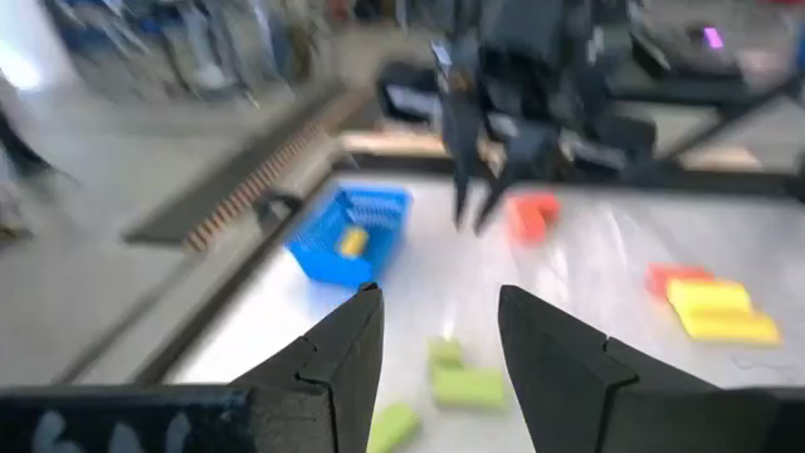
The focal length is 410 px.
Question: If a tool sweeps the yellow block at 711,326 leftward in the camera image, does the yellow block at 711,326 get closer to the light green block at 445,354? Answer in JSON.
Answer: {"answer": "yes"}

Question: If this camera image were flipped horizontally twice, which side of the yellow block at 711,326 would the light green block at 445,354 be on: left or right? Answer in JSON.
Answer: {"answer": "left"}

